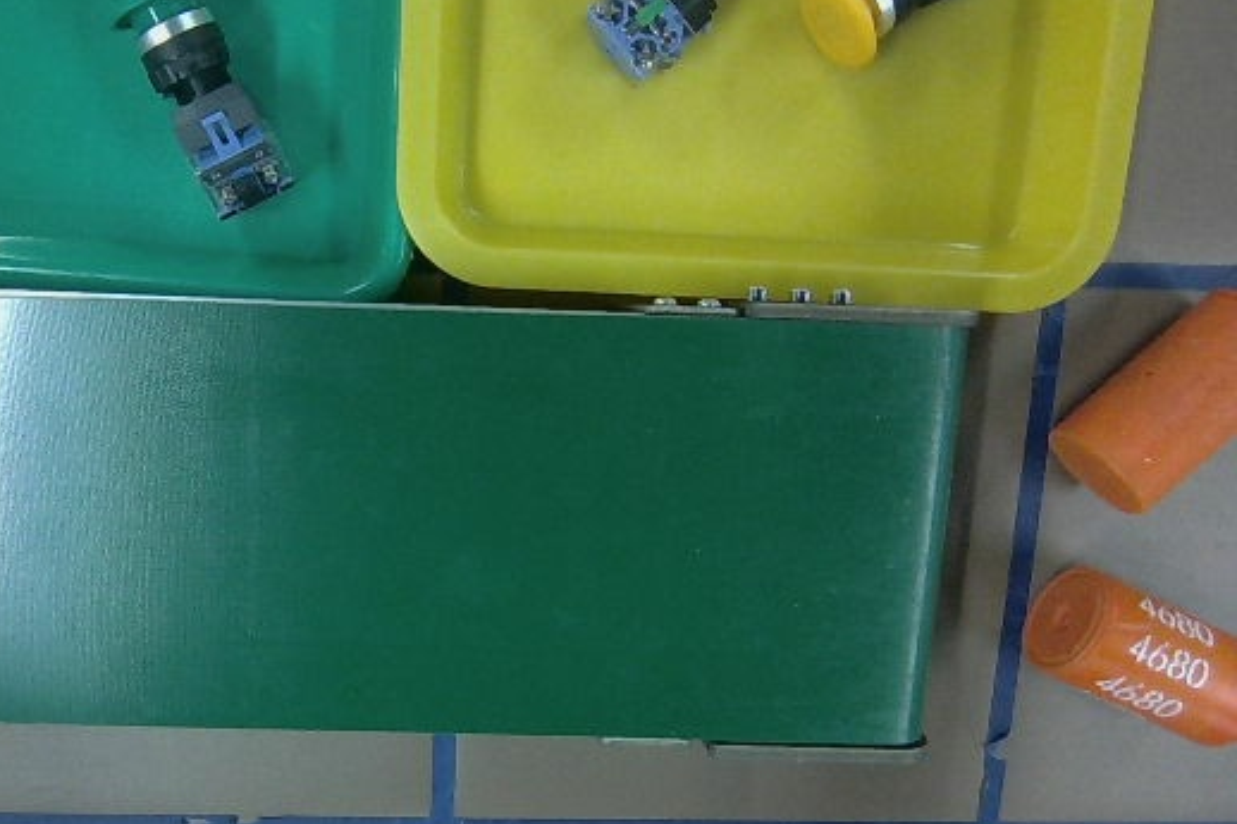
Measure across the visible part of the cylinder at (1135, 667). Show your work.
Physical size ≈ 4.6 cm
Endpoints: (1118, 706), (1165, 602)
Apparent size = sqrt((1165 - 1118)^2 + (706 - 602)^2) = 114 px
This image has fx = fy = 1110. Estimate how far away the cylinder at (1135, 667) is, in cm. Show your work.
Depth = focal length * physical size / apparent size = 1110 * 4.6 / 114 = 44.8 cm
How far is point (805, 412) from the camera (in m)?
0.38
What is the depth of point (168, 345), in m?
0.37
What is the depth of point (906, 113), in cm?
42.6
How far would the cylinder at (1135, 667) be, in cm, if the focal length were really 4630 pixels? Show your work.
Depth = focal length * physical size / apparent size = 4630 * 4.6 / 114 = 186.8 cm
